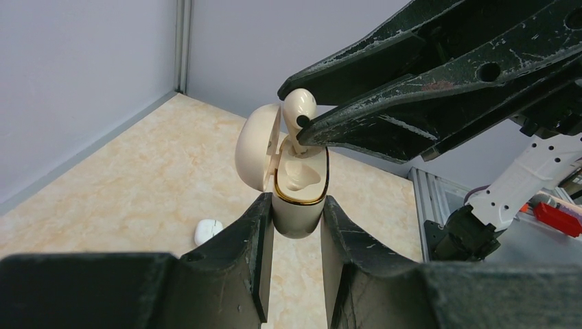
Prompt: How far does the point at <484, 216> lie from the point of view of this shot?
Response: The camera is 20.4 inches from the point at <484, 216>.

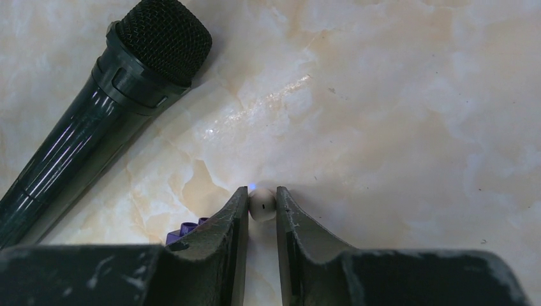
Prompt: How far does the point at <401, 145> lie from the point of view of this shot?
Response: The camera is 5.3 inches from the point at <401, 145>.

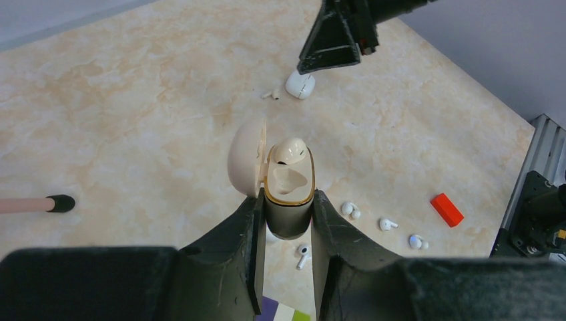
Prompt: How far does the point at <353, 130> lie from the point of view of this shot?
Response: The camera is 19.6 inches from the point at <353, 130>.

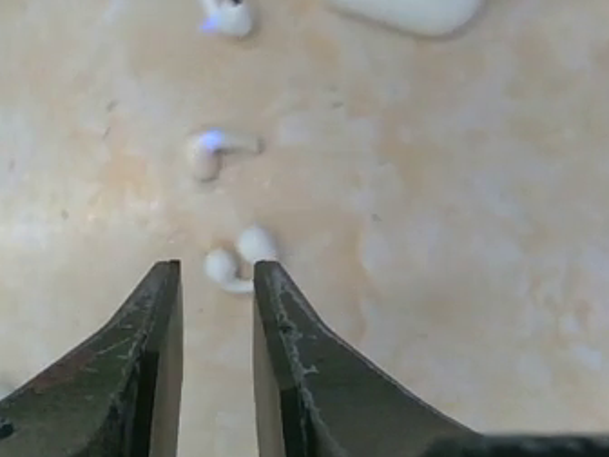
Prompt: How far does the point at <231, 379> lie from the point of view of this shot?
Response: The camera is 11.7 inches from the point at <231, 379>.

